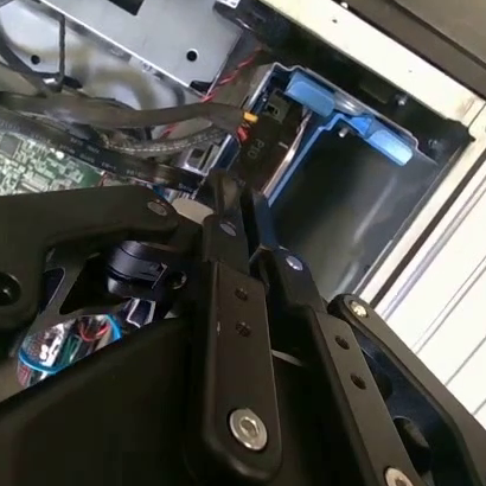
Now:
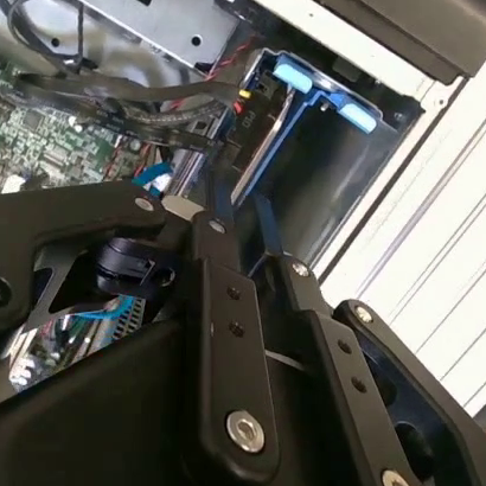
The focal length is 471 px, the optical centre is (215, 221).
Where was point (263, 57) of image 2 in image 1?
[273, 73]
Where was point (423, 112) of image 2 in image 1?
[472, 139]
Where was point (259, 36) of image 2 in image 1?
[265, 49]
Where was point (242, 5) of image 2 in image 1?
[247, 11]
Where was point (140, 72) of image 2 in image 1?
[130, 93]
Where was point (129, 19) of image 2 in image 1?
[114, 31]
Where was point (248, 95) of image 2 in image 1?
[254, 119]
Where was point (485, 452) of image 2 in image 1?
on the gripper
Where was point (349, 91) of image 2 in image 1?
[377, 115]
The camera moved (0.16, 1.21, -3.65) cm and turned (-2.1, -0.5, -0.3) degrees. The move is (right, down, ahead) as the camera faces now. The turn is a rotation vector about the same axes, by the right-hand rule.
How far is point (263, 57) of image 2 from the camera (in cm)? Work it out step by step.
Same point in image 1: (273, 73)
Lens distortion: small
Corrected for the turn = (273, 73) rotated by (2.1, 0.5, 0.3) degrees = (279, 54)
Disparity in x = 279 − 263 = 16 px
Pixels from centre = 279 − 215 = 64 px
Depth = (focal length × move right − pixels from centre × move ahead) / disparity = (471 × 0.16 − 64 × (-3.65)) / 16 = (75.36 − (-233.6)) / 16 = 308.96 / 16 = 19.3 cm
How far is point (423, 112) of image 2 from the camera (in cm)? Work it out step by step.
Same point in image 1: (472, 139)
Lens distortion: small
Corrected for the turn = (472, 139) rotated by (2.1, 0.5, 0.3) degrees = (480, 122)
Disparity in x = 480 − 423 = 57 px
Pixels from centre = 480 − 215 = 265 px
Depth = (focal length × move right − pixels from centre × move ahead) / disparity = (471 × 0.16 − 265 × (-3.65)) / 57 = (75.36 − (-967.25)) / 57 = 1042.61 / 57 = 18.3 cm
